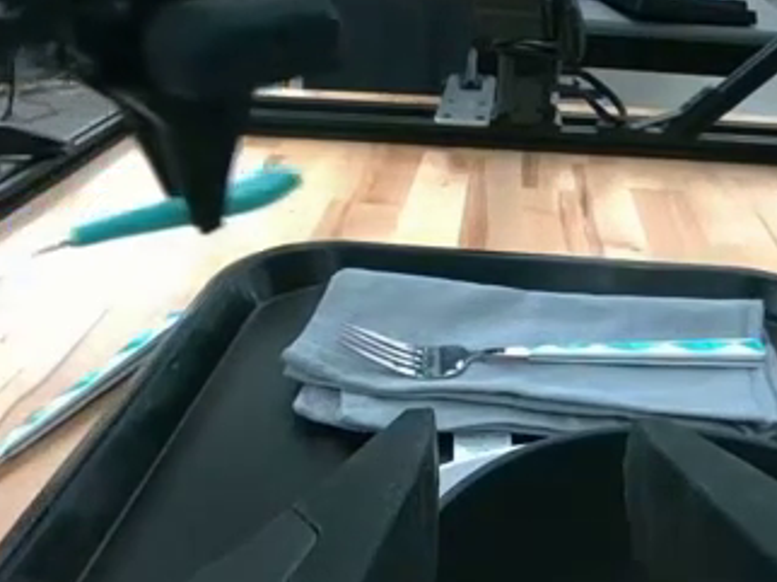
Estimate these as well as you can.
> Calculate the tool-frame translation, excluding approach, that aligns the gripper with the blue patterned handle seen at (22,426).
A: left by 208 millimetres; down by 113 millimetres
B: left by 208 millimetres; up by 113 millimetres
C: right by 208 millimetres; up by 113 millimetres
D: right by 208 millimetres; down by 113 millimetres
A
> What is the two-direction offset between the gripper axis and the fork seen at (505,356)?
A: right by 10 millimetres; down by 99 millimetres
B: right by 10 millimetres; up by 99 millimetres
A
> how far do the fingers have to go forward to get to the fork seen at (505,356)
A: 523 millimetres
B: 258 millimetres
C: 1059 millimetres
B
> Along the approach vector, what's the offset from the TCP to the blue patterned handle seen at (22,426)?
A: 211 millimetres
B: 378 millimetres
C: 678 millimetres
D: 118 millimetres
A
